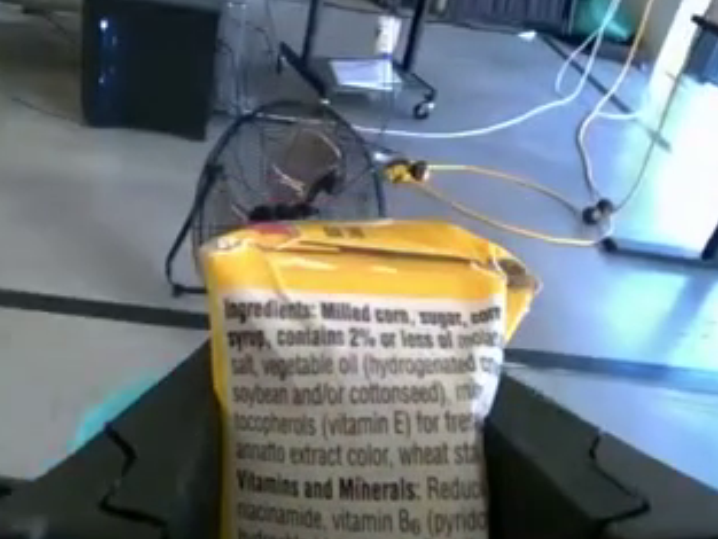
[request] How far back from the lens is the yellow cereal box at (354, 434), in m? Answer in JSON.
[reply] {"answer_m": 0.080}
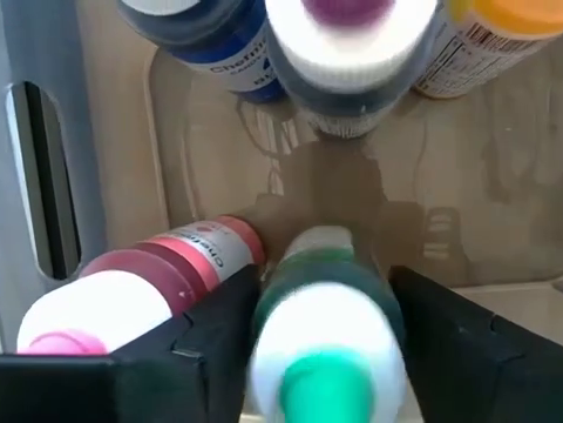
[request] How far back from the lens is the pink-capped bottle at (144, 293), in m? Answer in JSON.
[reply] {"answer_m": 0.090}
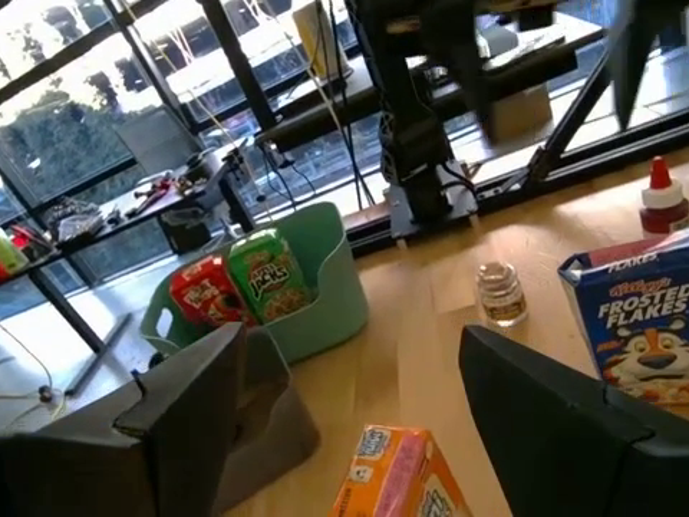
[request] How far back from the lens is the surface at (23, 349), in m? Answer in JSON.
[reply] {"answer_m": 3.446}
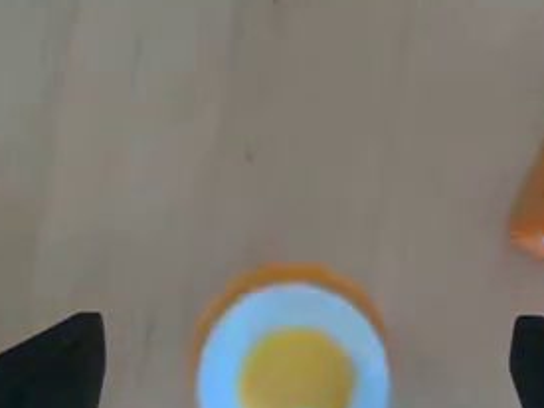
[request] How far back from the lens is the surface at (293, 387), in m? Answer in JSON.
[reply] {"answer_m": 0.082}
